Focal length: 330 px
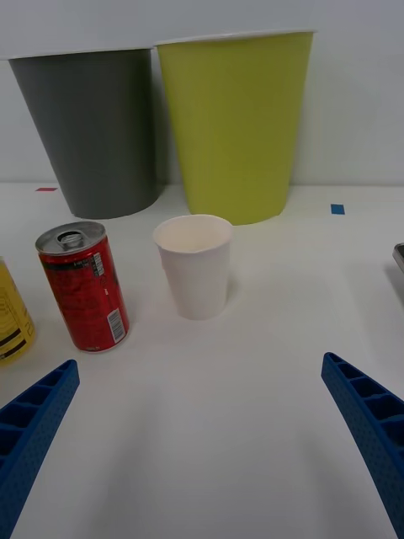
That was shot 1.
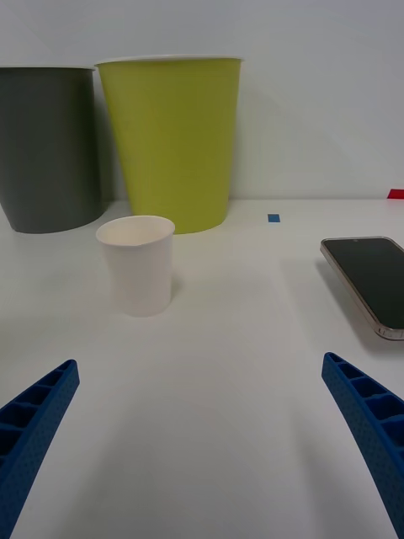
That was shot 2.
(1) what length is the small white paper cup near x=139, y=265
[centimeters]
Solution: About 10.0 cm.
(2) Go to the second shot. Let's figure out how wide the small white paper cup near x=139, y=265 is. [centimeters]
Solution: About 6.0 cm.
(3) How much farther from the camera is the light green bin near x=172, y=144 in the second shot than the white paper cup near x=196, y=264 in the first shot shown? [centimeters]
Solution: 16.2 cm.
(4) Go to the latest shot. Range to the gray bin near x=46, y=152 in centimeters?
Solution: About 46.4 cm.
